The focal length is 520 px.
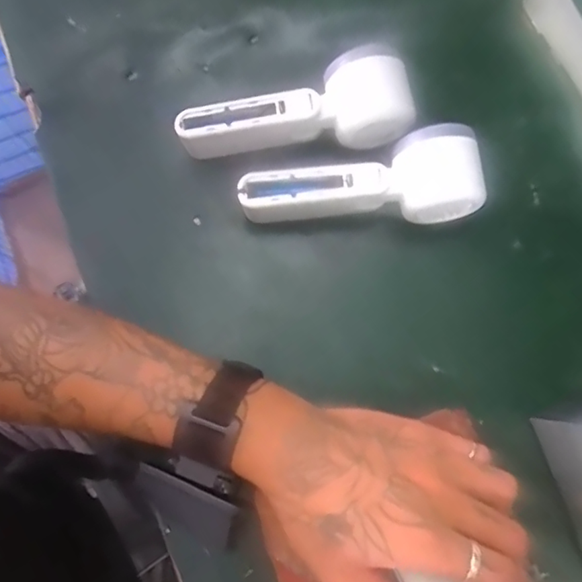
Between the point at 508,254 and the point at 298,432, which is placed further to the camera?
the point at 508,254

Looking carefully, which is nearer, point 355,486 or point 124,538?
point 355,486

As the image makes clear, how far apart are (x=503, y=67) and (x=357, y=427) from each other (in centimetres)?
30.3

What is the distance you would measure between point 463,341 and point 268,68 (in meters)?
0.276

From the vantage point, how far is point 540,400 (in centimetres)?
36.7

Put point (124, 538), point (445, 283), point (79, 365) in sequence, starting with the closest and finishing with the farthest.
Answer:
point (79, 365) < point (445, 283) < point (124, 538)

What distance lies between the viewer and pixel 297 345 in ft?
1.277

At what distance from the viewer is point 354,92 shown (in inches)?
14.15

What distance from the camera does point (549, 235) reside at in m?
0.386

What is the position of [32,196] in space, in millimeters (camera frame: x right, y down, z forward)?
(-511, -187, 1036)

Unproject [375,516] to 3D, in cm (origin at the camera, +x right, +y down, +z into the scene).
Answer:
(4.2, 11.3, 26.2)

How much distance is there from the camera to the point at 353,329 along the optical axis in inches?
15.19

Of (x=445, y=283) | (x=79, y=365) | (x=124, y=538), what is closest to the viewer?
(x=79, y=365)

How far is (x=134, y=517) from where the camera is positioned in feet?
1.548

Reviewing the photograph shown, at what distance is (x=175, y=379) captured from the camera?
29.9cm

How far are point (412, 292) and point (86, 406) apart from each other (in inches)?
9.12

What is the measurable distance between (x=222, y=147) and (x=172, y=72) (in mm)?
83

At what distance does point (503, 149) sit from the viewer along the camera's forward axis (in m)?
0.398

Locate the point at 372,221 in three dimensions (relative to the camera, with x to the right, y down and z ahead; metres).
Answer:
(0.060, -0.051, 0.386)

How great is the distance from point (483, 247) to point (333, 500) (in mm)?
221

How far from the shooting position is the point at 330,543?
0.266 m

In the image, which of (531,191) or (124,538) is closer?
(531,191)

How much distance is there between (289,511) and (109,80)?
342mm
